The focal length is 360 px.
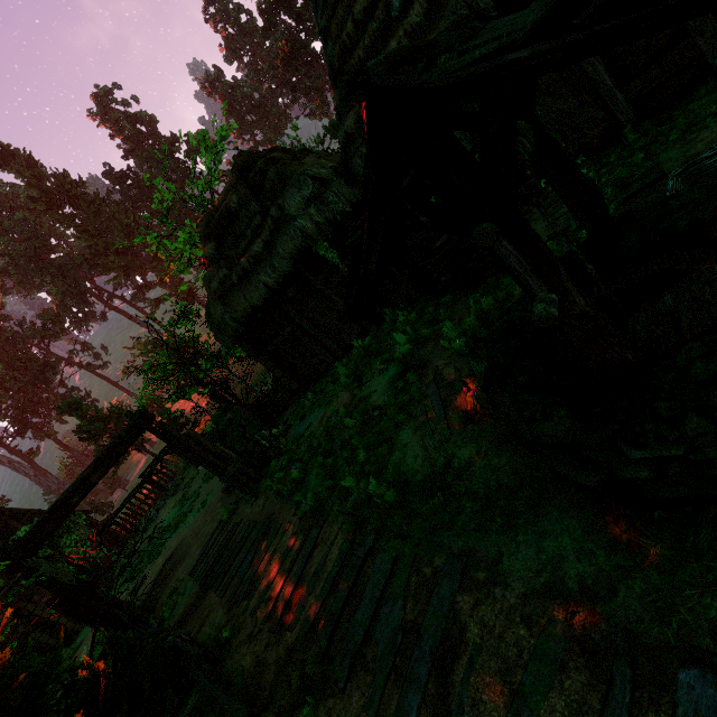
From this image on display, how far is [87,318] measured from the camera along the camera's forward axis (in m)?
52.7

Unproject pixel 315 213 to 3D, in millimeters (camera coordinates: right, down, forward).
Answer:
(-1111, -3737, 9234)

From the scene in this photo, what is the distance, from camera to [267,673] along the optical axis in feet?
14.1

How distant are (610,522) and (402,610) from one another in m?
2.04

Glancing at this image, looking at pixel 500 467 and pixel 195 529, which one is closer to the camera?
pixel 500 467

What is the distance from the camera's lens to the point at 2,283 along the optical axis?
4831 centimetres

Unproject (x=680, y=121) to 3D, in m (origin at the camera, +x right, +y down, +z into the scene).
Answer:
(4.60, -3.38, 5.12)

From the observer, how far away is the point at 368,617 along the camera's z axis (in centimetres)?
366

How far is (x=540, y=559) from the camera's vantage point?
9.00 feet

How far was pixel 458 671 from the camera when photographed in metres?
2.68

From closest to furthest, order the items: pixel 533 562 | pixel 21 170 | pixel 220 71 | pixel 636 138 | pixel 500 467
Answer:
pixel 533 562
pixel 500 467
pixel 636 138
pixel 21 170
pixel 220 71

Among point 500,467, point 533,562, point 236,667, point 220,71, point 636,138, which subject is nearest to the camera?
point 533,562

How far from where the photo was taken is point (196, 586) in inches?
326

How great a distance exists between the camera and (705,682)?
68.9 inches

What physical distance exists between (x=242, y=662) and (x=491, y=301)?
20.2 feet

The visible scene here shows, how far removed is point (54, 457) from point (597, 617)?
9900 centimetres

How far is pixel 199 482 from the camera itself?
688 inches

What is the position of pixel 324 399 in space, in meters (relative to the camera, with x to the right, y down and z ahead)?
(-0.97, 1.16, 10.13)

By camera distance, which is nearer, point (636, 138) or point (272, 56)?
point (636, 138)

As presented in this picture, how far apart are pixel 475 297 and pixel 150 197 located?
174ft

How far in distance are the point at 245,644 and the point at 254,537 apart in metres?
2.46

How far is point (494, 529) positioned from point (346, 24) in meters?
11.0

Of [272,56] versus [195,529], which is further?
[272,56]
